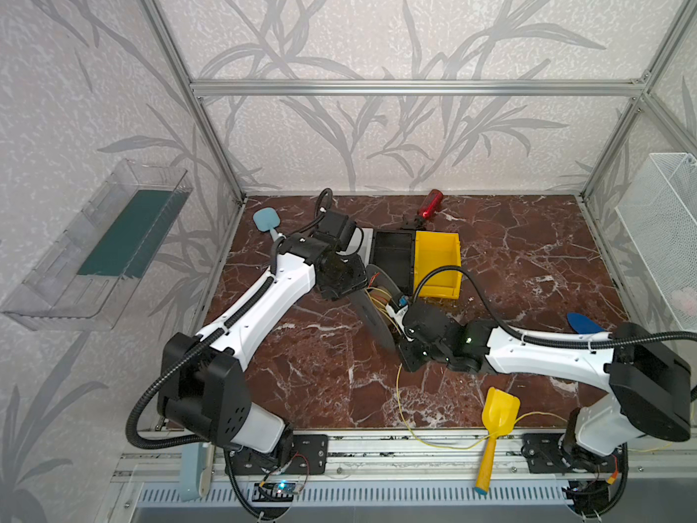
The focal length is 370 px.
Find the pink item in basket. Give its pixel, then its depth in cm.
(686, 298), 74.4 cm
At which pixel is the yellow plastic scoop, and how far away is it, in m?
(500, 408), 0.804 m
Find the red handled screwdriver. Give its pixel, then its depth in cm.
(433, 201), 118.3 cm
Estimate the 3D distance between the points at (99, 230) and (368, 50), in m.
0.700
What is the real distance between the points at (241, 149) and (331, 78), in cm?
38.9
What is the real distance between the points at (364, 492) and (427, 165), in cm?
88.2
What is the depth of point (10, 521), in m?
0.541
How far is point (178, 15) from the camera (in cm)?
83.9
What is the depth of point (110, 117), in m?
0.732
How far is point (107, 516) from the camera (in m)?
0.696
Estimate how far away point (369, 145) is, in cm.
113.7
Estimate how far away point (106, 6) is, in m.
0.717
